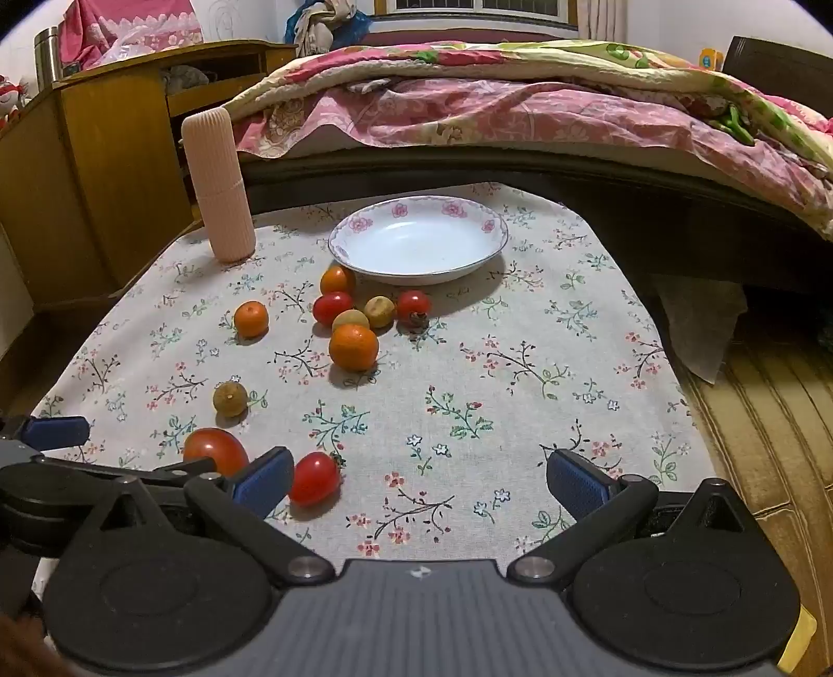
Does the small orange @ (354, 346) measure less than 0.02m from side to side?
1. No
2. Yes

1

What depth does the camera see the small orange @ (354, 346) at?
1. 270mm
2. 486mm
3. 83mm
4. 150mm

1

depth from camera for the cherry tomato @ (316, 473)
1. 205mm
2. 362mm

1

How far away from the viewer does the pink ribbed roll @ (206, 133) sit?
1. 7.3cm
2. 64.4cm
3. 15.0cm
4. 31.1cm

4

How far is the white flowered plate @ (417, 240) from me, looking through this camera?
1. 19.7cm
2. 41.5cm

2

